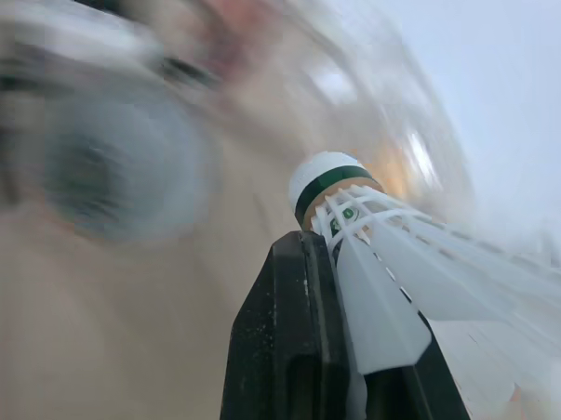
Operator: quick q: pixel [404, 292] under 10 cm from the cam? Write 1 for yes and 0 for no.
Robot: 1
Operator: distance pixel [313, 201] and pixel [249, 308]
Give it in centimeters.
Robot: 4.4 cm
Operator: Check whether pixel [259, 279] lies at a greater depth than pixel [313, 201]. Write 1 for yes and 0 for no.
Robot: 0
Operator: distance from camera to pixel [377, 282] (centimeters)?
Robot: 6.4 cm
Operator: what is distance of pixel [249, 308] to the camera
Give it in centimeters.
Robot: 6.5 cm
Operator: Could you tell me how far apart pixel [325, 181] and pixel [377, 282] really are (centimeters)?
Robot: 4.5 cm
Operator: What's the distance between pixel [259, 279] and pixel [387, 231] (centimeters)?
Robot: 2.9 cm
